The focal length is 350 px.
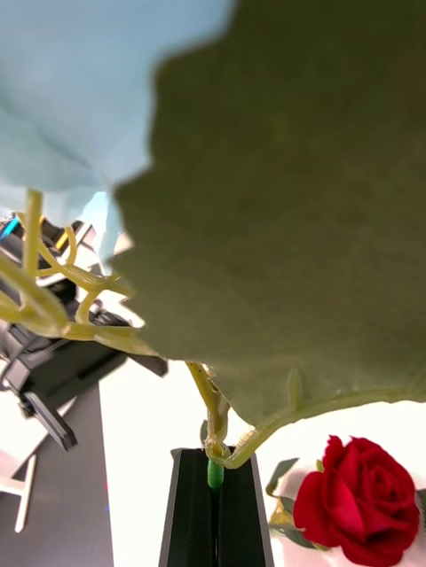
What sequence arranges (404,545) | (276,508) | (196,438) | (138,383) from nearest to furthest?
1. (404,545)
2. (276,508)
3. (196,438)
4. (138,383)

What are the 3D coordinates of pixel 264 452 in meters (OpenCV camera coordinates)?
(0.065, 0.194, 0.400)

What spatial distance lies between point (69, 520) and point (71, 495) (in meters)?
0.154

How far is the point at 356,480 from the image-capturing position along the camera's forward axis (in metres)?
0.257

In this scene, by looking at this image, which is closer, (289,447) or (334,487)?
(334,487)

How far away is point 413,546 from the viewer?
0.261m

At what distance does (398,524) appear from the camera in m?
0.242

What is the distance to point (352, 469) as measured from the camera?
26.2 cm

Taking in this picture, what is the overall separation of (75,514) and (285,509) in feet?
6.900

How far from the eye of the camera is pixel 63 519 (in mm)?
2014

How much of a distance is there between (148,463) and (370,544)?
37.4cm

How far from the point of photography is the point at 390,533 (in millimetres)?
250

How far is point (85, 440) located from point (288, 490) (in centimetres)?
232.6

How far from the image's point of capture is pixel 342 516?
0.257 m

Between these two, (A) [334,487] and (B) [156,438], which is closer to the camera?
(A) [334,487]

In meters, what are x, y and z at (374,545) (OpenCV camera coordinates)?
(0.120, 0.189, 0.250)

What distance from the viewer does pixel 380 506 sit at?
244 mm

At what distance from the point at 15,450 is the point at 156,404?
105.50 inches

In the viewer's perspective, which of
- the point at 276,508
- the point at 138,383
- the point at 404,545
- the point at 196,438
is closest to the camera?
the point at 404,545

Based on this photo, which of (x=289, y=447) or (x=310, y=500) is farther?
(x=289, y=447)

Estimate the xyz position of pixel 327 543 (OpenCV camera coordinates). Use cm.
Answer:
(9.2, 20.0, 26.6)

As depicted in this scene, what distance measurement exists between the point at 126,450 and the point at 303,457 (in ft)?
1.187

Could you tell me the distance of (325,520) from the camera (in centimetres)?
27.0
